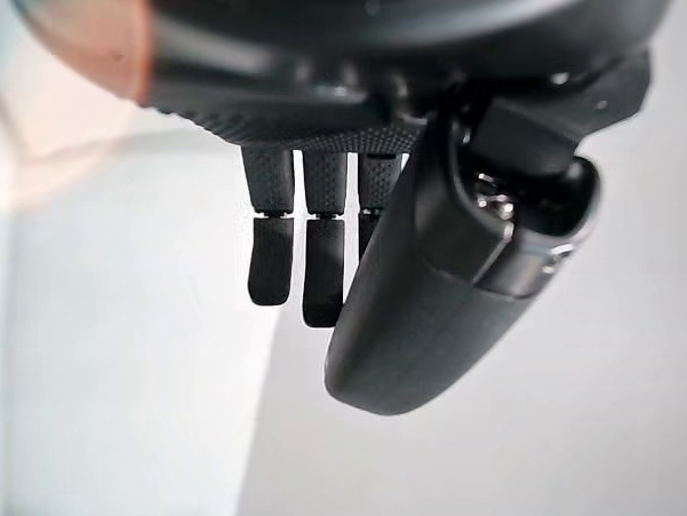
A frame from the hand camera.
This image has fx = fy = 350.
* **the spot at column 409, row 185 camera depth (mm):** 63
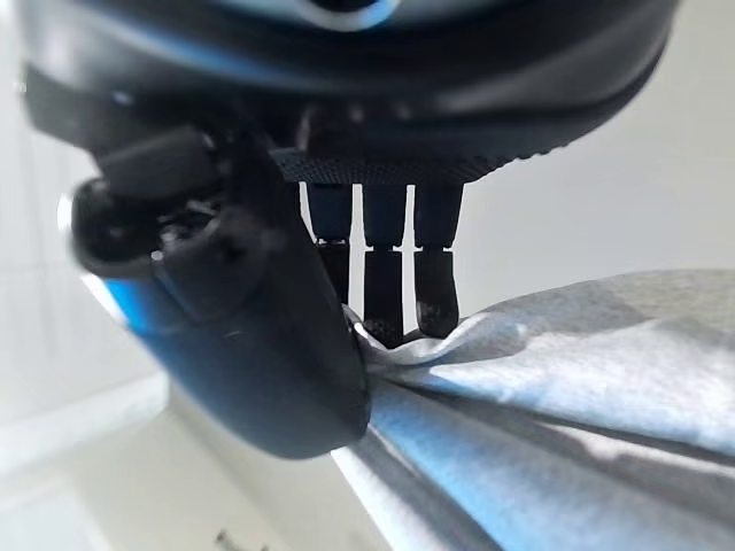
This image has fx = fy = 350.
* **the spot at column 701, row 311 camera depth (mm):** 89
